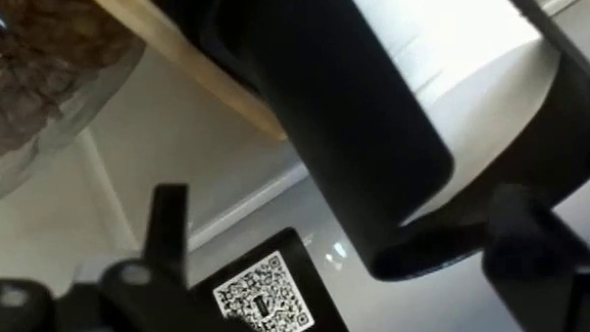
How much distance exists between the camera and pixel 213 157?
306 mm

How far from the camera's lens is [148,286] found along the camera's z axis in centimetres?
11.5

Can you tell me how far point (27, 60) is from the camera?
0.211 meters

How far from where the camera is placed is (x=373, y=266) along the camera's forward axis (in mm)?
178

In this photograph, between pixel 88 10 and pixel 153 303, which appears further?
pixel 88 10

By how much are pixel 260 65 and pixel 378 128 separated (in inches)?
1.66

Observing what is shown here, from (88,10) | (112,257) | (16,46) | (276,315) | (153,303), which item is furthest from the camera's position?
(112,257)

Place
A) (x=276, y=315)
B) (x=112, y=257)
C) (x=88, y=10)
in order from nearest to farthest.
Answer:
(x=88, y=10), (x=276, y=315), (x=112, y=257)

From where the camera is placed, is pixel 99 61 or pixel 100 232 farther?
pixel 100 232

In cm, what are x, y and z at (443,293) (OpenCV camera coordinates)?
(4.9, 4.3, 26.0)

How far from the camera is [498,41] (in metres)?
0.164

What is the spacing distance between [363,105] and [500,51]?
3.0 cm

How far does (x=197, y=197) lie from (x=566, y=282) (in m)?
0.187

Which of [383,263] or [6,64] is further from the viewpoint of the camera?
[6,64]

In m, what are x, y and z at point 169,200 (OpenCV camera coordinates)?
(-0.025, 0.007, 0.148)

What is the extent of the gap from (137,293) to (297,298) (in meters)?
0.169

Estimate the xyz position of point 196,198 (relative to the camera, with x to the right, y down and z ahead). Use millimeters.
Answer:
(-41, 13, 305)

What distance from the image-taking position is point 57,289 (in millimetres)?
322

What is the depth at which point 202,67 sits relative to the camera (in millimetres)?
214

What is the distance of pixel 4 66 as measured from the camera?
0.673 ft

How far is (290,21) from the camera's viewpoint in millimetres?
180

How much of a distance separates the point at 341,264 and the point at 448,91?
12.8cm
